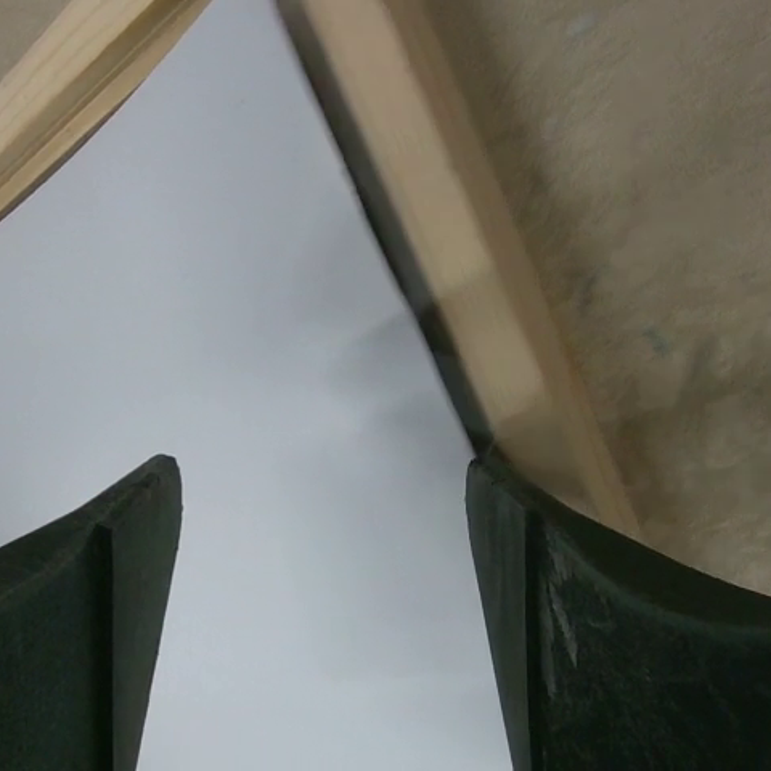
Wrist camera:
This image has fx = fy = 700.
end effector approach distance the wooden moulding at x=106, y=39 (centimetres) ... 9.0
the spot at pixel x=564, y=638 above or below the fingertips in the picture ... below
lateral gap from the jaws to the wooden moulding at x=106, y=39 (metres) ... 0.052 to the left
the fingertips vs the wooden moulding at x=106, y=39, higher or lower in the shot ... lower
